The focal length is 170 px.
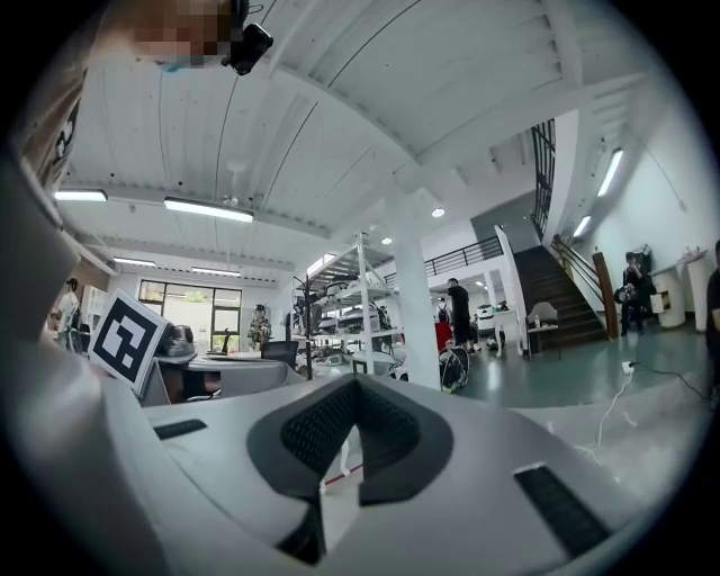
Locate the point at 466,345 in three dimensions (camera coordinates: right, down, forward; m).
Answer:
(1.947, 1.074, 2.693)

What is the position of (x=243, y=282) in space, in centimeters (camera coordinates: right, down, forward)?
(-363.9, -12.3, 475.8)

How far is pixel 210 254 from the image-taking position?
113.59 inches

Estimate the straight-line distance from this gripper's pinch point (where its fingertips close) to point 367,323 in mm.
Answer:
1194

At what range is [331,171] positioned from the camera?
1664 millimetres

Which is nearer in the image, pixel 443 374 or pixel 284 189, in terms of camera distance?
pixel 443 374

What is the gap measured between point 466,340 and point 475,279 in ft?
12.677

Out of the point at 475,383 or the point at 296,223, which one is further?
the point at 296,223

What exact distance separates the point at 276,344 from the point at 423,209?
6356 millimetres

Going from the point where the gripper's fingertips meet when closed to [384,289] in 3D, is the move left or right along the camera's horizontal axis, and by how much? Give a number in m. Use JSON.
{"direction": "right", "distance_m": 0.240}

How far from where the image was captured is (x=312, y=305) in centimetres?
170.3

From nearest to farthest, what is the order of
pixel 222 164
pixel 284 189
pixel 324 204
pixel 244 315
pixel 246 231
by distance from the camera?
pixel 222 164
pixel 284 189
pixel 324 204
pixel 246 231
pixel 244 315

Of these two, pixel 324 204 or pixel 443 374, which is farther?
pixel 324 204

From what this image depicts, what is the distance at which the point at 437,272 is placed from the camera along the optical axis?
6.481 metres

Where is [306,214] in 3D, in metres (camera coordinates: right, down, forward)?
(-0.779, -1.078, 2.350)

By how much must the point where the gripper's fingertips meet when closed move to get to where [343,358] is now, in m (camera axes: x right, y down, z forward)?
(-0.173, 0.787, 1.793)

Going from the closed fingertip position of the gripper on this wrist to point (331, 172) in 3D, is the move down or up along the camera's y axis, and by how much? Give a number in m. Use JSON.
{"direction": "up", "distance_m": 1.336}

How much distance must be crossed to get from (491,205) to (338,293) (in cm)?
667.4

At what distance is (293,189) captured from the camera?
1.847 metres

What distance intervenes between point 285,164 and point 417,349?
2242mm

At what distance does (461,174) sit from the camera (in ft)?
15.354

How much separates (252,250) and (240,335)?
9.464ft

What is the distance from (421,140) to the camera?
1323mm

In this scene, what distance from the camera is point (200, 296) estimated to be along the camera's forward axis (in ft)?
13.228

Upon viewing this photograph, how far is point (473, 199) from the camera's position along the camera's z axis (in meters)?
5.298

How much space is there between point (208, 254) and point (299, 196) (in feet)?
8.537

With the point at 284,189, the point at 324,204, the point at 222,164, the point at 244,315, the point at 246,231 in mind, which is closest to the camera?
the point at 222,164
